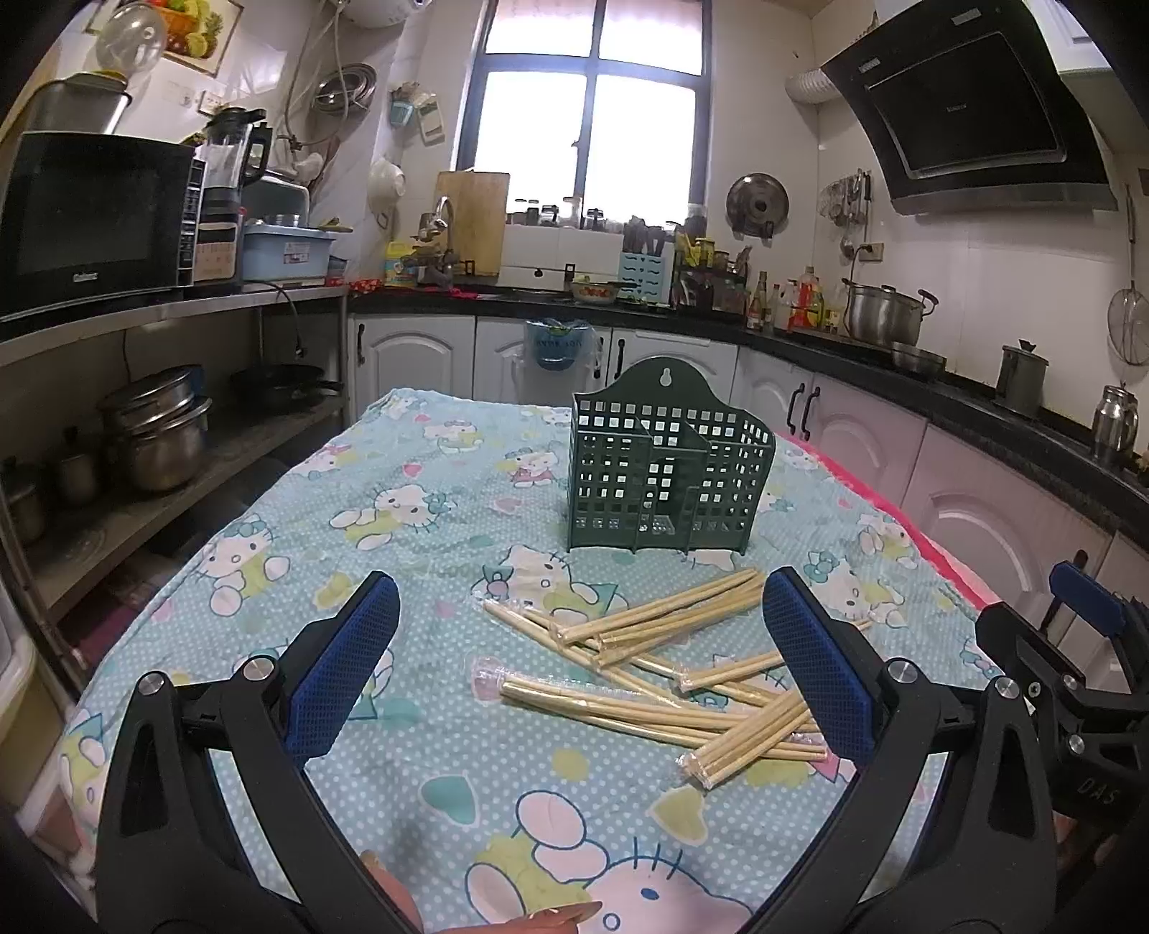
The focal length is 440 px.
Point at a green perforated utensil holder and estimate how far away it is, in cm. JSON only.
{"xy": [668, 465], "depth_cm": 37.0}
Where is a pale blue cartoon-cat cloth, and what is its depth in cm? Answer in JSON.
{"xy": [500, 812], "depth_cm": 15.1}
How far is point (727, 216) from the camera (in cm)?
164.2
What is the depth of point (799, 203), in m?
1.57
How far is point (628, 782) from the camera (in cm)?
17.3
